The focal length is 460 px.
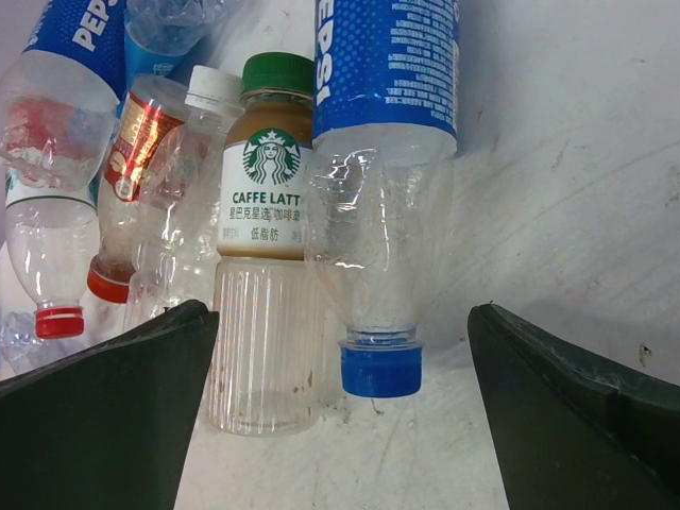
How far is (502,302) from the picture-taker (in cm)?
17.8

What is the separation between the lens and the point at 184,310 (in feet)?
0.430

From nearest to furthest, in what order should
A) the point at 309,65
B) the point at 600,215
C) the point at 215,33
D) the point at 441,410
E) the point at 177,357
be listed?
the point at 177,357, the point at 600,215, the point at 441,410, the point at 309,65, the point at 215,33

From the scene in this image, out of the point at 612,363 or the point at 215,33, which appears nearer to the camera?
the point at 612,363

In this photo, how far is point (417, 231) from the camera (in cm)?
15.8

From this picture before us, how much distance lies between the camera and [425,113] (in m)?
0.154

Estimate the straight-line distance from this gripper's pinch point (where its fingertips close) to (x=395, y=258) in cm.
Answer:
2.9

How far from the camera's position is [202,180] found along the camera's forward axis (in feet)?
0.791

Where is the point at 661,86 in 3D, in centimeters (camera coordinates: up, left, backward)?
(5.6, -10.7, -15.0)

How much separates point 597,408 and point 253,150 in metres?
0.166

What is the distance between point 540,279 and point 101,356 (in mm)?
145

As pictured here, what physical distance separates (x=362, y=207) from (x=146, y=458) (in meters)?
0.103

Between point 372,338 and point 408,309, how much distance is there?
0.016 meters

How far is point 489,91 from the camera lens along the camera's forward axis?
0.187 metres

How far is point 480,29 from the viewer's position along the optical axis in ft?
0.627

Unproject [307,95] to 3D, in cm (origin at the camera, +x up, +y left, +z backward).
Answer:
(7.2, 1.5, -20.9)

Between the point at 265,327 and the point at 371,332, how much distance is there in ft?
0.190

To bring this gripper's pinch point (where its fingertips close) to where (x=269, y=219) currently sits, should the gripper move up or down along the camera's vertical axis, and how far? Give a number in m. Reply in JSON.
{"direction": "up", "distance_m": 0.033}

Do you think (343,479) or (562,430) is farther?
(343,479)

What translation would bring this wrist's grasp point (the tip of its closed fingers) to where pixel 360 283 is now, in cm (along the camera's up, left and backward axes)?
(0.8, -0.7, -1.8)

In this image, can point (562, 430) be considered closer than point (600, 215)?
Yes

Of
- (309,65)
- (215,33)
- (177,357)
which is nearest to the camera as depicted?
(177,357)

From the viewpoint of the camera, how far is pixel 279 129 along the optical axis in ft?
0.664

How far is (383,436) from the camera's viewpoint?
8.20 inches

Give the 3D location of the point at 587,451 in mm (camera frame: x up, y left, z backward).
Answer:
(-34, -43, -78)

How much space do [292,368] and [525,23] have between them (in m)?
0.172

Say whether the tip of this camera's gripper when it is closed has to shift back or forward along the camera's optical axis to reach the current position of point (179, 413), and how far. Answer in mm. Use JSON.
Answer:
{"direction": "back", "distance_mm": 30}
